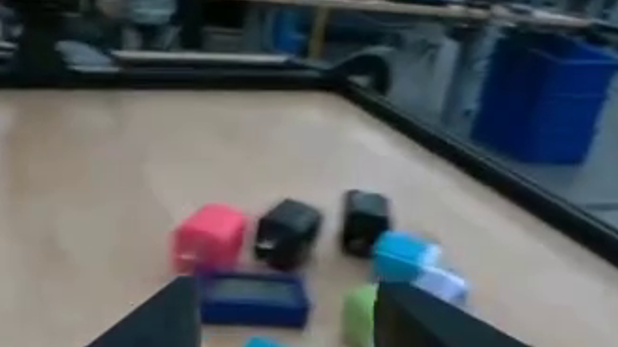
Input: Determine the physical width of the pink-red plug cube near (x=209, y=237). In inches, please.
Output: Best guess: 1.6 inches.
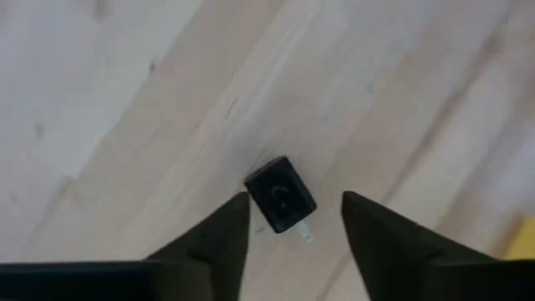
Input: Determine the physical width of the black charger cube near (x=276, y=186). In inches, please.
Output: Best guess: 1.2 inches.
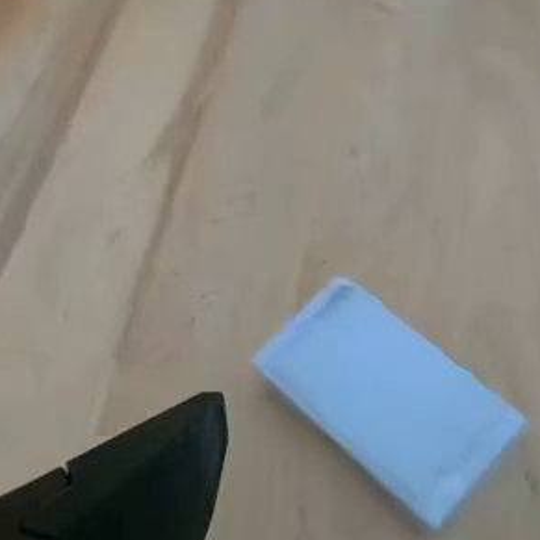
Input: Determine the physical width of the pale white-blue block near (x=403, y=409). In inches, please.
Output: Best guess: 1.5 inches.
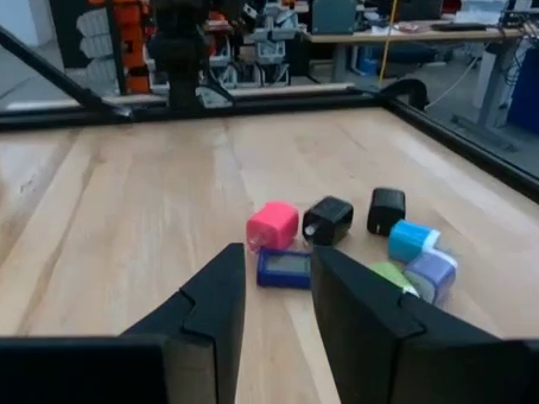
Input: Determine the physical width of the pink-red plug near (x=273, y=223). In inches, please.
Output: Best guess: 1.9 inches.
